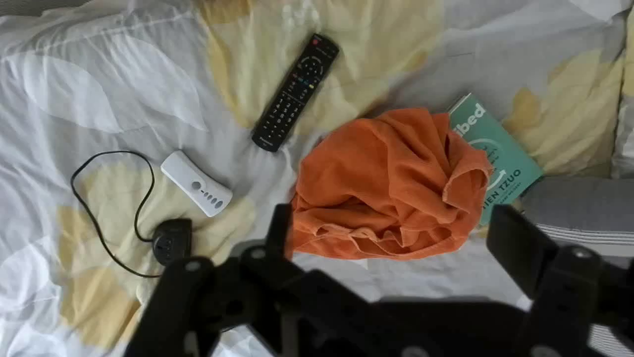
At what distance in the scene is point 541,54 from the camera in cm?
64.8

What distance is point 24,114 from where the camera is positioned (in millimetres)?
593

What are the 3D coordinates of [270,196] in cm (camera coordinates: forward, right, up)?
(68.8, -9.3, -3.1)

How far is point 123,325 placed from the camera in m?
0.748

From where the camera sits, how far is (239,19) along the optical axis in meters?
0.575

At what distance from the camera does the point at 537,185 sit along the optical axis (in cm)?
73.3

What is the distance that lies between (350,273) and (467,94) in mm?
422

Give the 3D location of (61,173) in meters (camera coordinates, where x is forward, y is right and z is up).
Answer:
(0.631, -0.448, 0.012)

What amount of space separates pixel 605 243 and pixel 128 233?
0.845m

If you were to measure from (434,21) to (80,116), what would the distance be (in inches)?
23.89

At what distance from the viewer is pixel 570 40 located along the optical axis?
64.4cm

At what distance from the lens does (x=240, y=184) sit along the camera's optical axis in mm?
676

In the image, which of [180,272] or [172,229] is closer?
[180,272]

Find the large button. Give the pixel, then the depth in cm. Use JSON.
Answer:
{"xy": [196, 185], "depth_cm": 64.3}

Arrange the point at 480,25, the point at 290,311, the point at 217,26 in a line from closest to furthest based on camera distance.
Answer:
the point at 290,311 → the point at 217,26 → the point at 480,25

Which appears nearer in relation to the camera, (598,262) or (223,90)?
(598,262)

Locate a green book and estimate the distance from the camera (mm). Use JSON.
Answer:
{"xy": [501, 154], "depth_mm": 690}

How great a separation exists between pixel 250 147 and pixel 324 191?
0.156 metres

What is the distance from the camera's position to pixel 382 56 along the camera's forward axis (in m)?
0.614
